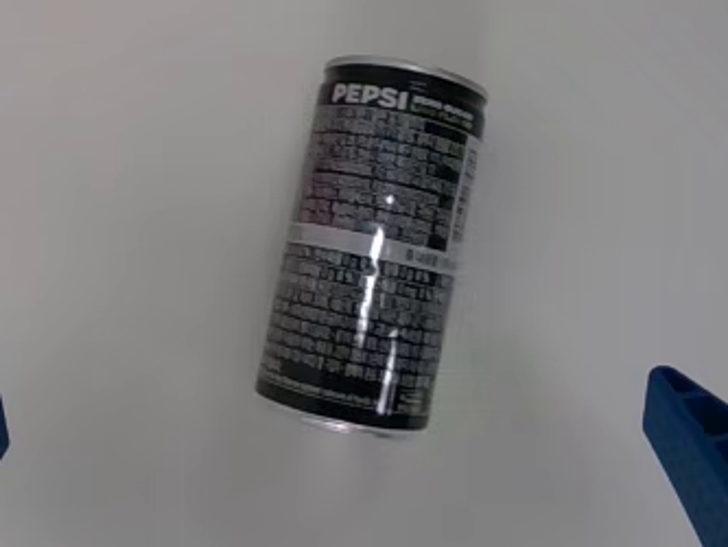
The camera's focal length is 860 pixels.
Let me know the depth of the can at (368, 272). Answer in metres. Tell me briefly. Relative to the camera, the can at (368, 272) sits at a depth of 0.240 m.
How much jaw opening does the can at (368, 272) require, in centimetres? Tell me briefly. Width-wise, the can at (368, 272) comes in at 5.0 cm.
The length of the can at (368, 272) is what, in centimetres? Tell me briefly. The estimated length of the can at (368, 272) is 10.5 cm.
